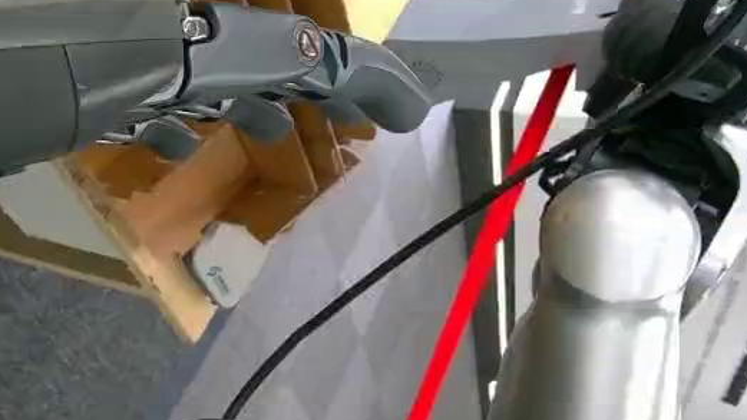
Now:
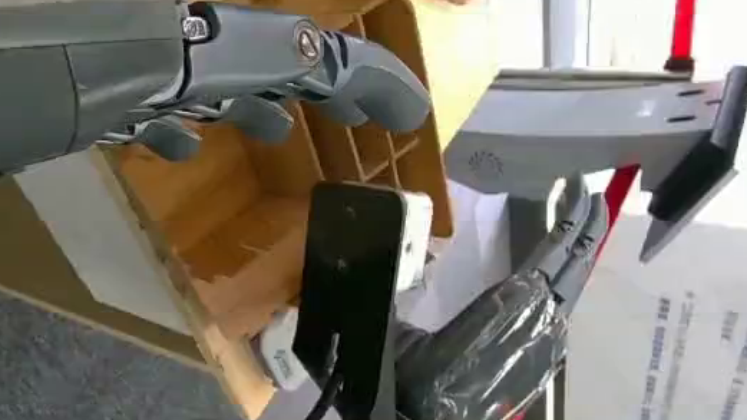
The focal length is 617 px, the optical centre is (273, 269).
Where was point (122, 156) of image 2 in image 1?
hidden
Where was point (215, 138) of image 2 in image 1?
hidden
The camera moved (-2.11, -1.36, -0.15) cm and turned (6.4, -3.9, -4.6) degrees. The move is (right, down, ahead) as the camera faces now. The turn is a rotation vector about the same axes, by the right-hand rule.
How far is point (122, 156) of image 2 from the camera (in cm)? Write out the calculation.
Same point in image 1: hidden, so can't triangulate
Depth ≈ 34.5 cm
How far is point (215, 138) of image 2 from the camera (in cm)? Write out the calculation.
Same point in image 1: hidden, so can't triangulate
Depth ≈ 37.3 cm
